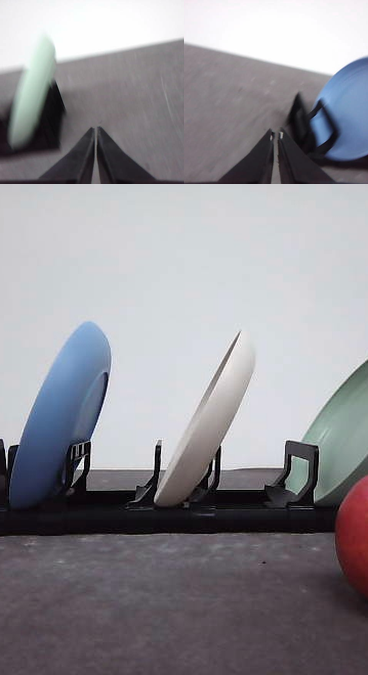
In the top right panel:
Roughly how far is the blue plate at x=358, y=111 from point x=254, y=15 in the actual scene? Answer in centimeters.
It comes to 52.5 cm.

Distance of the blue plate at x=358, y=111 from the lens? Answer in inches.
I'd say 13.2 in.

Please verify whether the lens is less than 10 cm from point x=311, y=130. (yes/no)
no

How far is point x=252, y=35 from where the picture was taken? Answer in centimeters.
It's about 70.1 cm away.

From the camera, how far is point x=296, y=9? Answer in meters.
I'd say 0.655 m.

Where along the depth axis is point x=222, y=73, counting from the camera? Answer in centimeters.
Close to 56.0 cm.

